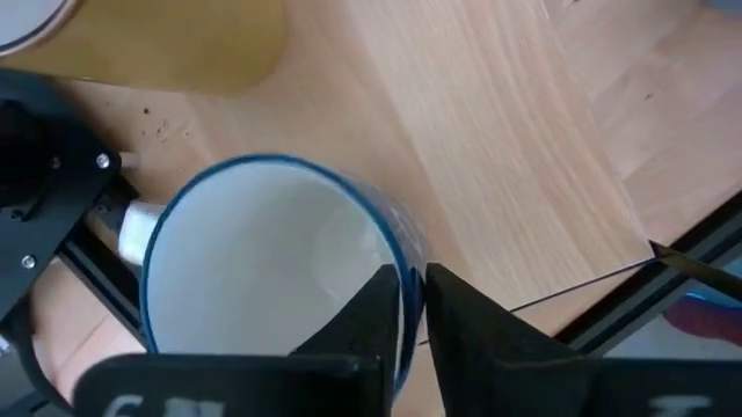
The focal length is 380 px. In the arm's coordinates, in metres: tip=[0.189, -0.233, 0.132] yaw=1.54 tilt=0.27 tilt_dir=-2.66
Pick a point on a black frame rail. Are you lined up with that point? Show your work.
Black frame rail: pixel (81, 250)
Where the gripper would land: (418, 223)
Offset right in the picture ≈ -0.266 m
Offset up in the picture ≈ -0.032 m
Picture right, in the arm's axes = (cos(yaw), sin(yaw)) = (cos(1.54), sin(1.54)) = (0.031, 1.000)
Picture up, in the arm's axes = (-sin(yaw), cos(yaw)) = (-1.000, 0.031)
Move = offset right × picture right + offset up × picture up = -0.266 × (0.031, 1.000) + (-0.032) × (-1.000, 0.031) = (0.024, -0.267) m
Goal = tip + move = (0.189, -0.233) + (0.024, -0.267) = (0.213, -0.500) m
Length of the move = √(0.024² + (-0.267)²) = 0.268 m
Lined up (within 0.02 m)? 0.268 ≥ 0.02, so no
